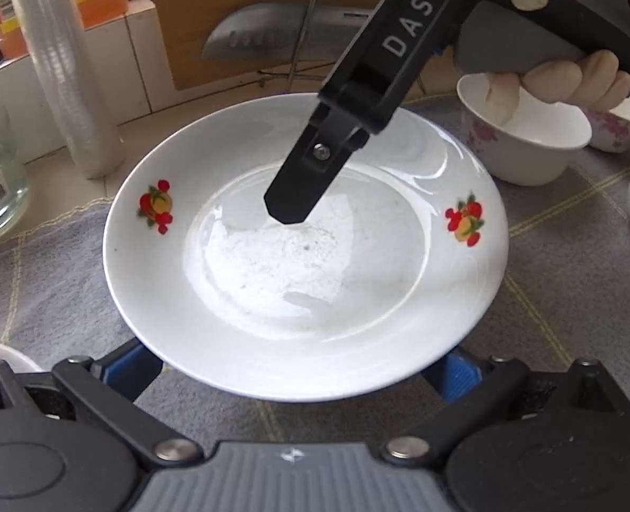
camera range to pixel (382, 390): 18cm
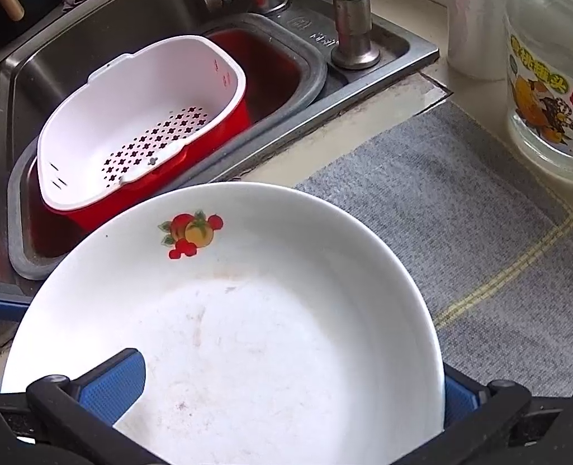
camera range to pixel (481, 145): 24cm
